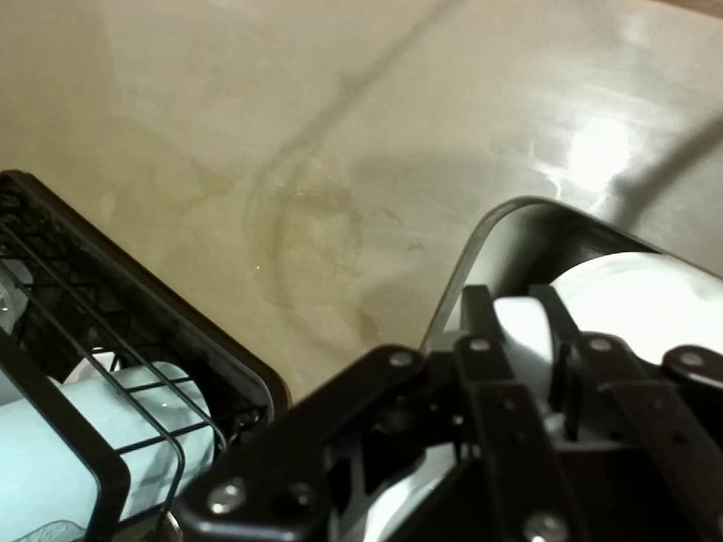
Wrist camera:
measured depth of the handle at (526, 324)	5.7 in.
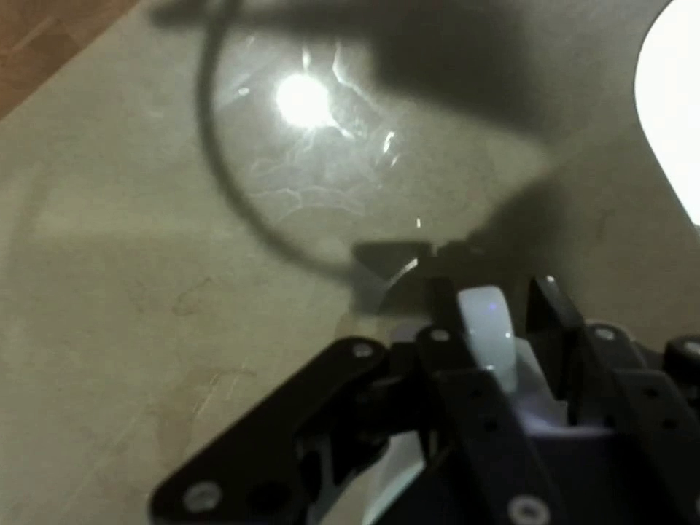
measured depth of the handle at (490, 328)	5.7 in.
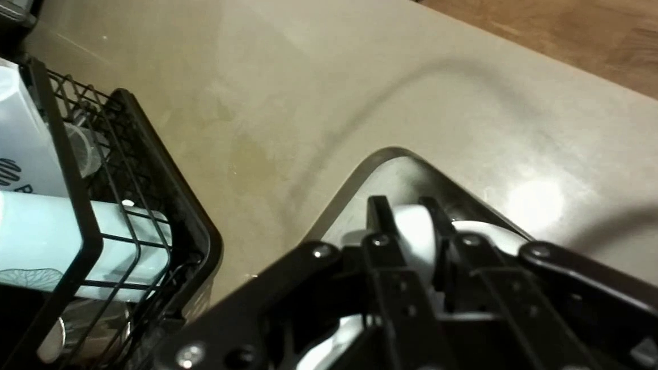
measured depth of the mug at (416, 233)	5.8 in.
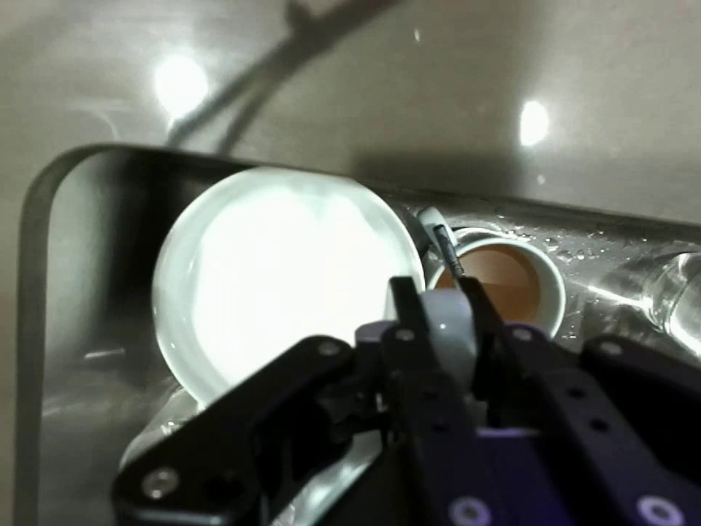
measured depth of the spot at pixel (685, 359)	16.1 in.
